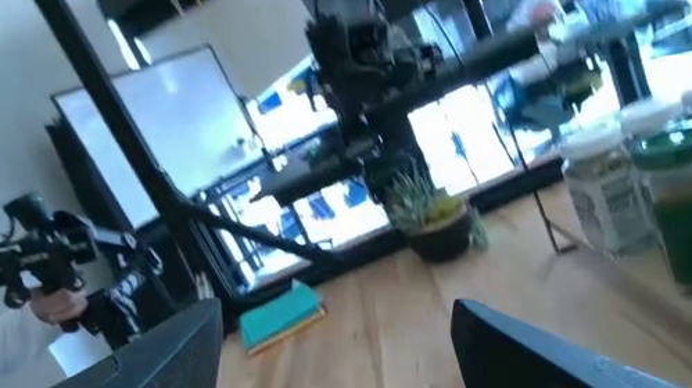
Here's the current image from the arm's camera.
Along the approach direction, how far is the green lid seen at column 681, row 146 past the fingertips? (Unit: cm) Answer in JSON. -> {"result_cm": 17.6}
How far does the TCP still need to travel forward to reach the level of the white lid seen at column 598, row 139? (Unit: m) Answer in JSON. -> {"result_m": 0.259}
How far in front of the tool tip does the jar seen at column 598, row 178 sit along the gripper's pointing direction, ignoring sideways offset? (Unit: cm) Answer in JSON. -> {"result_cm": 25.8}
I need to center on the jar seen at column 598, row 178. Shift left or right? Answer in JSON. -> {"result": "right"}
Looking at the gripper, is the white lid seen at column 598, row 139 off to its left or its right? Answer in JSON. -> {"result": "right"}
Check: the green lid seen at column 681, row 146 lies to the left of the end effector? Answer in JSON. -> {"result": false}
